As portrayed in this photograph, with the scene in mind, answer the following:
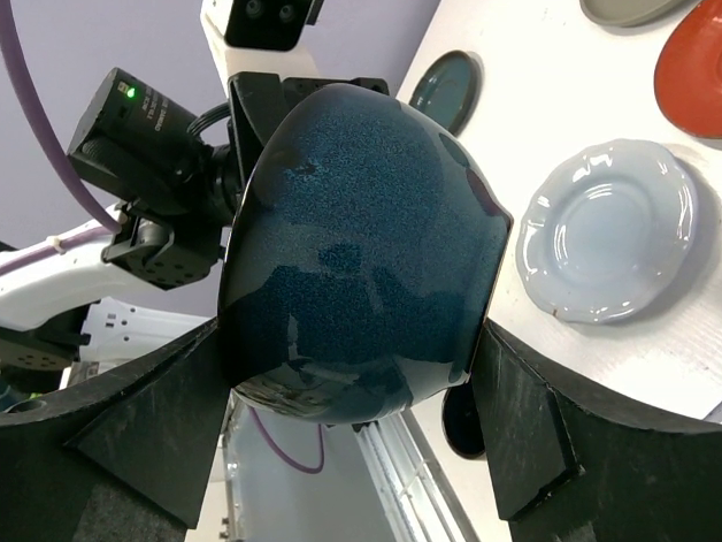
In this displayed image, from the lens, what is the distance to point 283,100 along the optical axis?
202mm

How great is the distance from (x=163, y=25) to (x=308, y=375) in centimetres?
68.8

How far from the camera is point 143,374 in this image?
9.3 centimetres

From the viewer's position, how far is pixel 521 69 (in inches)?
19.40

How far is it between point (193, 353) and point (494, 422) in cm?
7.9

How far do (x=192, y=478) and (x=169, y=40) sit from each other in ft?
2.274

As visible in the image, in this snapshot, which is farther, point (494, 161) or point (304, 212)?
point (494, 161)

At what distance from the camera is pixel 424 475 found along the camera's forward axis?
1.565 feet

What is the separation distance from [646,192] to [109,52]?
0.687 m

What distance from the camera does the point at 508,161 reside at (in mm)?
478

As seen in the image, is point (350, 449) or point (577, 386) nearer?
point (577, 386)

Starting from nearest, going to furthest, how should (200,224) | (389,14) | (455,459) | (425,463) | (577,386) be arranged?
(577,386)
(200,224)
(455,459)
(425,463)
(389,14)

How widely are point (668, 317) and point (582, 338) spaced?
0.219 ft

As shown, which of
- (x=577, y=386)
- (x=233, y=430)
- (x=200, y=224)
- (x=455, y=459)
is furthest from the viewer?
(x=233, y=430)

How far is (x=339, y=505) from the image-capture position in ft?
1.975

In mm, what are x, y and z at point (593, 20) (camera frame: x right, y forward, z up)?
(214, 405, 230)

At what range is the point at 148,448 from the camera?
3.55 inches

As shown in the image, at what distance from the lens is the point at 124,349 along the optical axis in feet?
1.630

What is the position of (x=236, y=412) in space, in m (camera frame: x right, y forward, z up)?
(-0.294, 1.070, -0.333)

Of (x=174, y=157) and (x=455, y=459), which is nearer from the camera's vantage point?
(x=174, y=157)

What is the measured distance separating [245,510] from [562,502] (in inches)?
37.54

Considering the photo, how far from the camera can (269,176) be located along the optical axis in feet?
0.384

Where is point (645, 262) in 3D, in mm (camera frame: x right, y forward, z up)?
(204, 318, 6)
